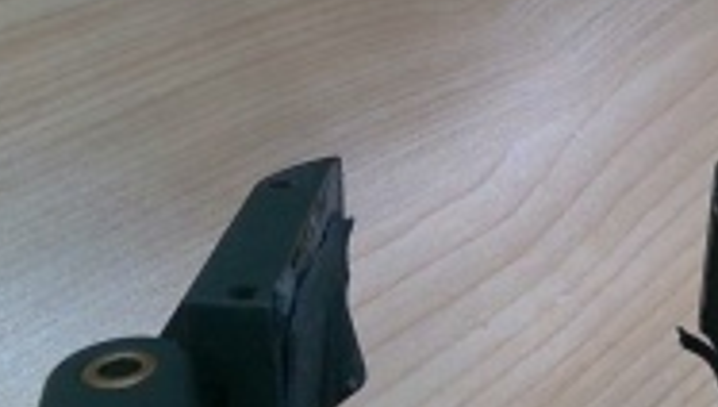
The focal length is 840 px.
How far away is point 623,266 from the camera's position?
0.193 meters

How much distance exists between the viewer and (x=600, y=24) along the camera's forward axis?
217 millimetres

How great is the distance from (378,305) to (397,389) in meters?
0.018

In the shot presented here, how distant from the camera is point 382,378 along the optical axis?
0.172m

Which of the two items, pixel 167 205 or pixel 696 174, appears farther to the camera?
pixel 696 174

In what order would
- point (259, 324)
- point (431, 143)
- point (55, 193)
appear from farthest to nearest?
point (431, 143) → point (55, 193) → point (259, 324)

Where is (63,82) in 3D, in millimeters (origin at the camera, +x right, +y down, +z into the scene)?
(-61, -25, 182)

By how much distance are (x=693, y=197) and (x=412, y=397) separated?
9.0 centimetres

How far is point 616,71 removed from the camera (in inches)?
8.36

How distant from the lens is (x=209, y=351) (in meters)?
0.077

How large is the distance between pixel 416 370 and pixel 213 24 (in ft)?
0.294

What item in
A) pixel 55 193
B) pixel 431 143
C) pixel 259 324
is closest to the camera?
pixel 259 324

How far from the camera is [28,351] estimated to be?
0.530ft

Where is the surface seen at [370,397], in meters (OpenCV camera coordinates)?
(0.003, 0.040, 0.171)

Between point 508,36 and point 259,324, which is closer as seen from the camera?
point 259,324

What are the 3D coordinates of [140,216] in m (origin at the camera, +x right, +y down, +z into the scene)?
(-0.044, 0.003, 0.175)

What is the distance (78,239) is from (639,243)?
0.125 meters

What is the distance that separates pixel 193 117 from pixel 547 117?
8.4 centimetres

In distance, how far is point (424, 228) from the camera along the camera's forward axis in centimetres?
18.6

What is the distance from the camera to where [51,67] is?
0.598 feet

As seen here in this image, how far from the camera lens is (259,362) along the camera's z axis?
0.076 metres

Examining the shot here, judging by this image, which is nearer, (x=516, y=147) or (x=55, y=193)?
(x=55, y=193)

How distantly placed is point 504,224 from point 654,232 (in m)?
0.039
